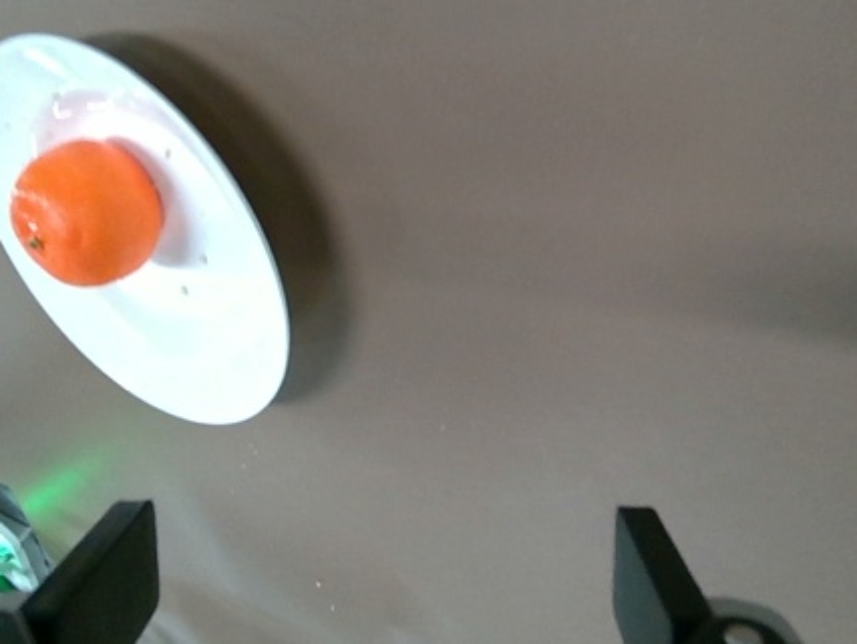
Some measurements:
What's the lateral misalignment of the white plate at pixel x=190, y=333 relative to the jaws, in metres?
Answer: left 0.130 m
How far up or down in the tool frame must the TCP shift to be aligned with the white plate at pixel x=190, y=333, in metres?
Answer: down 0.024 m
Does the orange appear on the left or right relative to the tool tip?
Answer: left
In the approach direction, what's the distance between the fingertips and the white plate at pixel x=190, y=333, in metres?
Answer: 0.275 m
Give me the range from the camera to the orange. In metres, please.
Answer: 0.364 m
